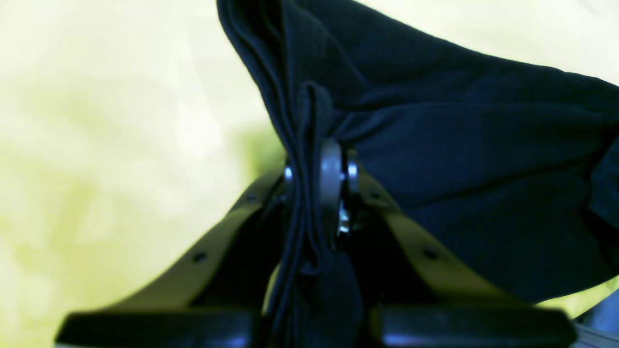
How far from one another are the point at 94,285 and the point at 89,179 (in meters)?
0.060

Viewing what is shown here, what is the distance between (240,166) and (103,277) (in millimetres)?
99

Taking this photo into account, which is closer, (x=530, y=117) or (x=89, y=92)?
(x=89, y=92)

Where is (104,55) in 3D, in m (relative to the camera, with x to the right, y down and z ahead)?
(-0.121, -0.069, 0.149)

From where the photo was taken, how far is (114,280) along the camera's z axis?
0.487 ft

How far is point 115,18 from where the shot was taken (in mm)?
151

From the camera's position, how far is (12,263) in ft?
0.447

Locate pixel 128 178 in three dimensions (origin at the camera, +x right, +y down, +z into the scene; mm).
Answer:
(-108, 1, 152)

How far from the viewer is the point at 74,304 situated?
0.143m

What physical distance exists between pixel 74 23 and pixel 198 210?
12.6 centimetres

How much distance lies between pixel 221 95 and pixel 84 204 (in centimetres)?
9.9

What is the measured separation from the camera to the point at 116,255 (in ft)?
0.490

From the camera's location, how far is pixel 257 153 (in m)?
0.171

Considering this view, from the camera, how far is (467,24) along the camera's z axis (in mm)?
230

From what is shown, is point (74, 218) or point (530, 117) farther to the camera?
point (530, 117)

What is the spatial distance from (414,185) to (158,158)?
169 mm

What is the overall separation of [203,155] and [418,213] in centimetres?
15.2

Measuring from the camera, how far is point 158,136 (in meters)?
0.156

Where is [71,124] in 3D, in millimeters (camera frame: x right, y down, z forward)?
(-135, -29, 144)

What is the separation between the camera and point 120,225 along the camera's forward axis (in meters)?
0.150
